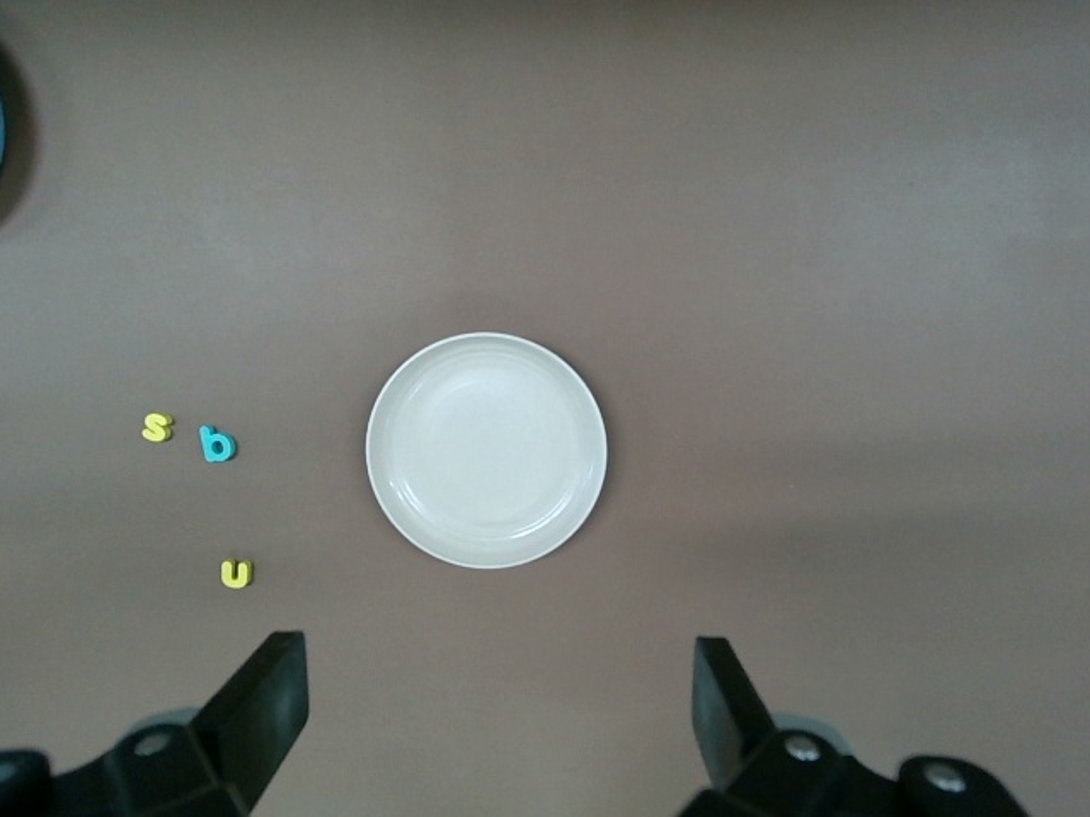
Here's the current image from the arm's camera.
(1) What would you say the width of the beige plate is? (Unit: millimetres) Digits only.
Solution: 201
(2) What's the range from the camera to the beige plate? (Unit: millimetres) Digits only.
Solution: 562
